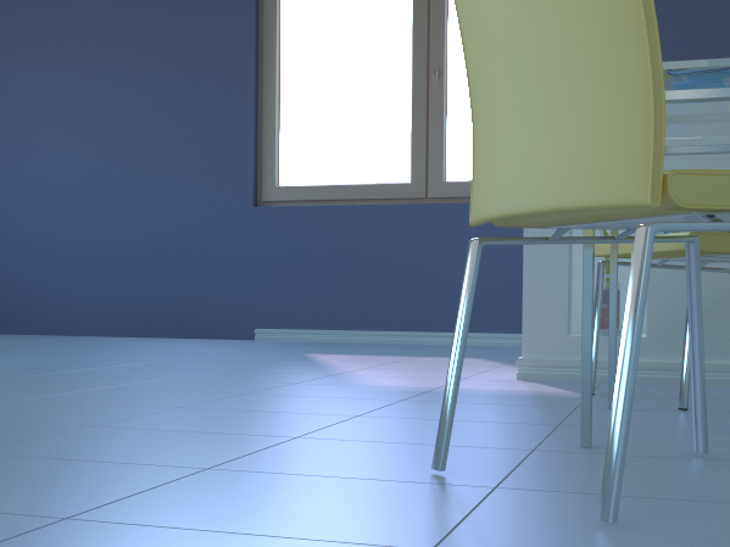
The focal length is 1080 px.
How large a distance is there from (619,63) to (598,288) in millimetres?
1534

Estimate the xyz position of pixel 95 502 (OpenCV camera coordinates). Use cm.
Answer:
(-30, 26, 119)

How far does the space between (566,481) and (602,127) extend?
0.47m

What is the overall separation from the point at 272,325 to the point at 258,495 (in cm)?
448

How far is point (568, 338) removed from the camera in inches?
123

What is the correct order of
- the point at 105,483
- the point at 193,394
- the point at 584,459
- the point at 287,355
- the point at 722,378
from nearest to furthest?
the point at 105,483, the point at 584,459, the point at 193,394, the point at 722,378, the point at 287,355

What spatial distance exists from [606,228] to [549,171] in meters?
0.24

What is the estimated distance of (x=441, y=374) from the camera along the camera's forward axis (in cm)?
331

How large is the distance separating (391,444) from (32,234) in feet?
16.0

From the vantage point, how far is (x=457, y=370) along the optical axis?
1427mm

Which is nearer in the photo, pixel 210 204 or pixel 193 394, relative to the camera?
pixel 193 394

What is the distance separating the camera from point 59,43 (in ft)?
20.1

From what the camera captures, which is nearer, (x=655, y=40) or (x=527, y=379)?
(x=655, y=40)

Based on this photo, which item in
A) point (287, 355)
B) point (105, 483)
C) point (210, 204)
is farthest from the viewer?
point (210, 204)

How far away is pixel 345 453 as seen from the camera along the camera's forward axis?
5.25 ft

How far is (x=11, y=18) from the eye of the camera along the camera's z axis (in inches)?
245

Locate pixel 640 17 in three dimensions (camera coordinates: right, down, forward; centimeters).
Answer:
(28, -26, 115)

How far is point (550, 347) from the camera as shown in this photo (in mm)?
3134

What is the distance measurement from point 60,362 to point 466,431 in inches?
85.4

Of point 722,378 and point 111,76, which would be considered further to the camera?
point 111,76

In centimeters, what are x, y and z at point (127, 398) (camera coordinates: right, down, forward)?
(-53, 28, 240)

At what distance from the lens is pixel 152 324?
19.4ft

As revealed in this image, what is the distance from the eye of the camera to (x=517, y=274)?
5.37m
